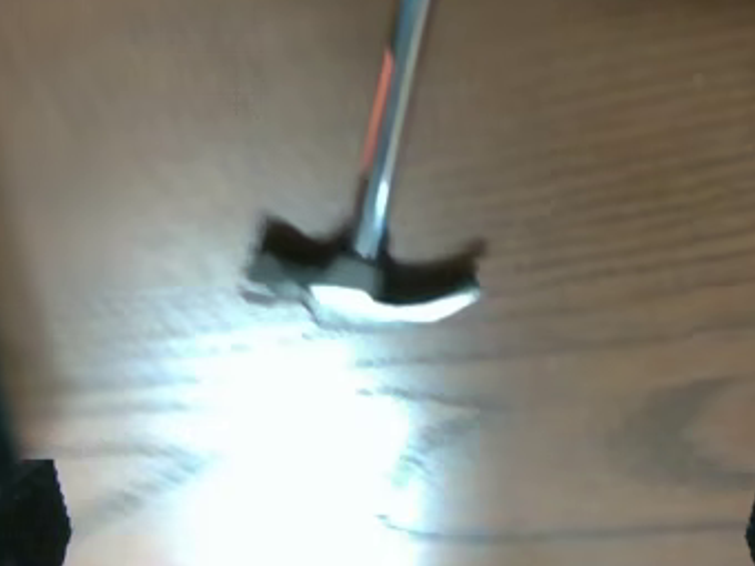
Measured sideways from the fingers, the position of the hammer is 2.0 centimetres to the left.
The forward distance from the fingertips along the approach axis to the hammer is 12.1 centimetres.
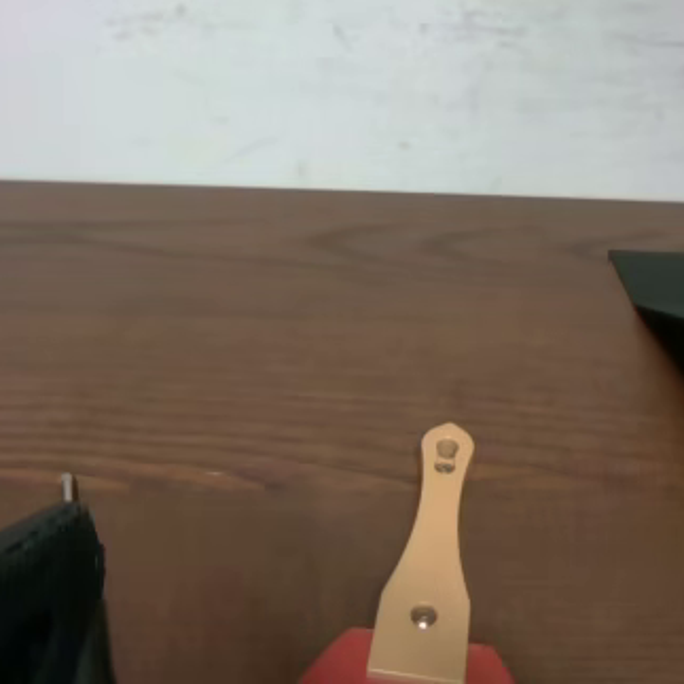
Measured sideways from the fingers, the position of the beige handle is 0.7 centimetres to the left.
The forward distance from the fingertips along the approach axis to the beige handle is 8.9 centimetres.
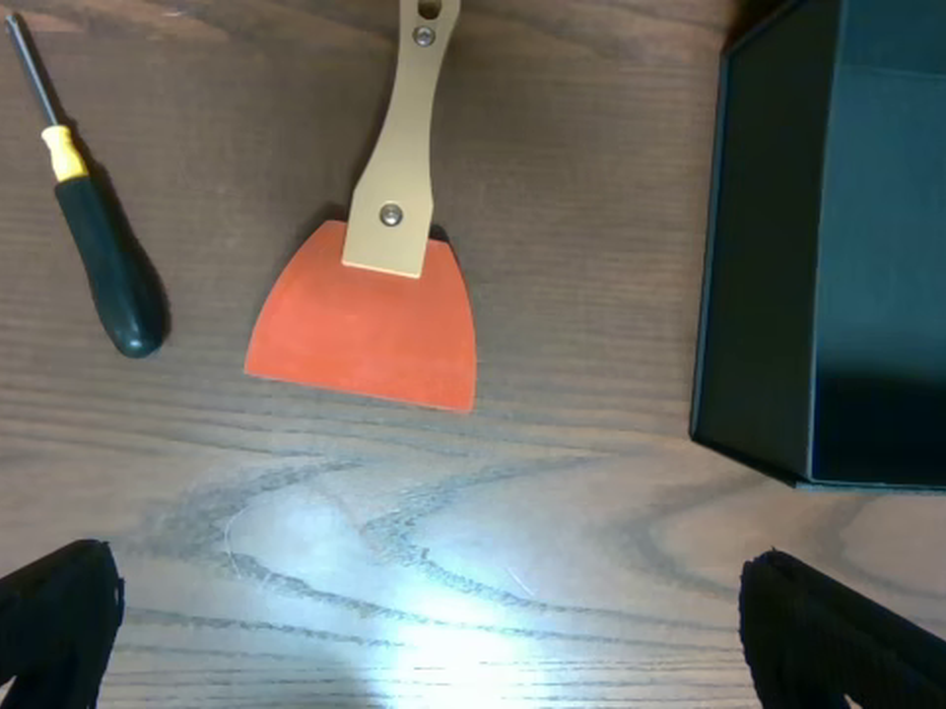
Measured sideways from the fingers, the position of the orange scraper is 2.9 centimetres to the left.
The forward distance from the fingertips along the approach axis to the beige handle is 19.6 centimetres.
